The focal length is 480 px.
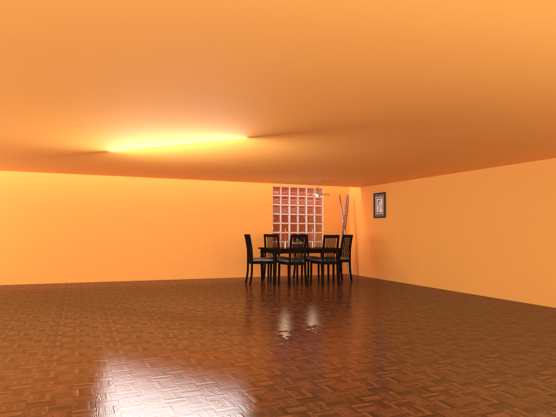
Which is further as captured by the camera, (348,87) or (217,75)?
(348,87)

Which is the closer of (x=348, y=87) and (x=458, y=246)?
(x=348, y=87)

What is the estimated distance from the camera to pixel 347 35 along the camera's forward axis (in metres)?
2.12

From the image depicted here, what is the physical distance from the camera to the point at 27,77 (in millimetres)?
2725

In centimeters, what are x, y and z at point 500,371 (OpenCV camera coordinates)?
(137, 100, 296)

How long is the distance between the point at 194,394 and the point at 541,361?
2.29 metres

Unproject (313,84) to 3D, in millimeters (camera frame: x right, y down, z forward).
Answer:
(205, -727, 2821)

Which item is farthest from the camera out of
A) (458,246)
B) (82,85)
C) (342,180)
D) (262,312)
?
(342,180)

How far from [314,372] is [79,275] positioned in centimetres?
597

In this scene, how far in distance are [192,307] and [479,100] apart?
11.9ft

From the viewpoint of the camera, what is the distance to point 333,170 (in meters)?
6.82

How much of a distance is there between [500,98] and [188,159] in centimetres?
376

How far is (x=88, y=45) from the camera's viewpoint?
225 centimetres

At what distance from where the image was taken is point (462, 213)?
6.87m

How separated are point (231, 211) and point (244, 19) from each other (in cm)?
694

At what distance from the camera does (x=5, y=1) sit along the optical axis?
182cm

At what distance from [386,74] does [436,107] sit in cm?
87

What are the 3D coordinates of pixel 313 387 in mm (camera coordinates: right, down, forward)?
(195, 980, 2637)

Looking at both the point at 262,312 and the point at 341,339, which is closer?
the point at 341,339

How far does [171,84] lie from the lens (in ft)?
9.35

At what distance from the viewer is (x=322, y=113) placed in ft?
11.6

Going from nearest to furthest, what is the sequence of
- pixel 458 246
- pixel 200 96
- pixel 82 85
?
pixel 82 85
pixel 200 96
pixel 458 246

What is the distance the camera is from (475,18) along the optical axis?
194 centimetres
